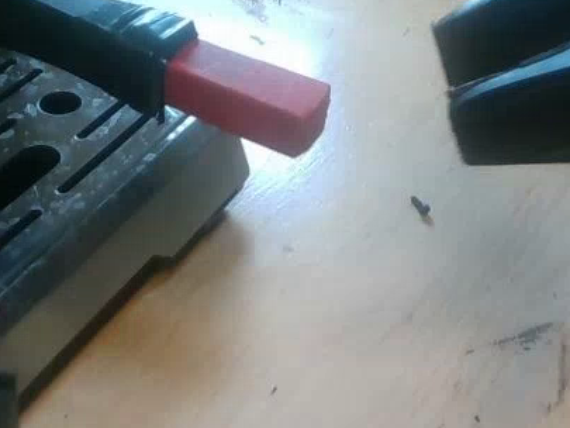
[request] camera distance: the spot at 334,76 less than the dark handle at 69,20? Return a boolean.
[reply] False
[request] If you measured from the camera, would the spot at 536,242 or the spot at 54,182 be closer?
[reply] The spot at 54,182.
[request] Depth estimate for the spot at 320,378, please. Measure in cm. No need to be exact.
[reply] 36cm.
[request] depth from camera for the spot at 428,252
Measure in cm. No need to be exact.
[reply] 42cm.
